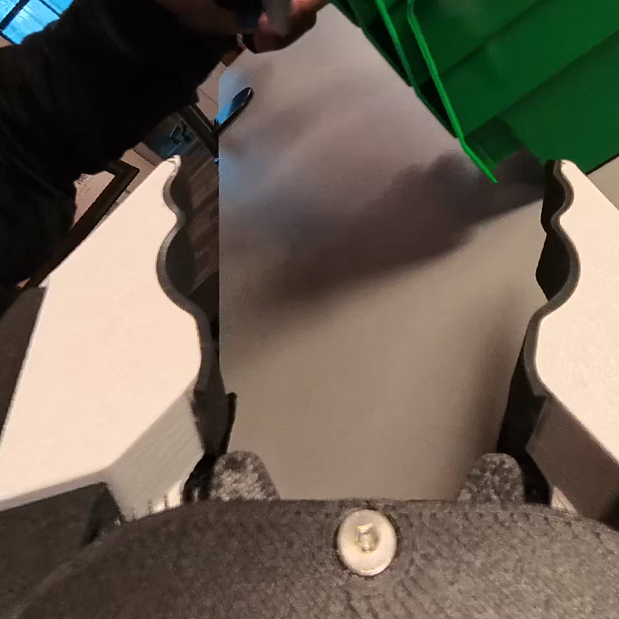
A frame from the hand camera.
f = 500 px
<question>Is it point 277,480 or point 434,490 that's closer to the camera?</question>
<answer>point 434,490</answer>
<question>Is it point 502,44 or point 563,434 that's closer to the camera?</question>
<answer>point 563,434</answer>
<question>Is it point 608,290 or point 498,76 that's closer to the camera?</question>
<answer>point 608,290</answer>
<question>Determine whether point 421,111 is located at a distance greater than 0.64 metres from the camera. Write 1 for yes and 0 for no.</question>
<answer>0</answer>
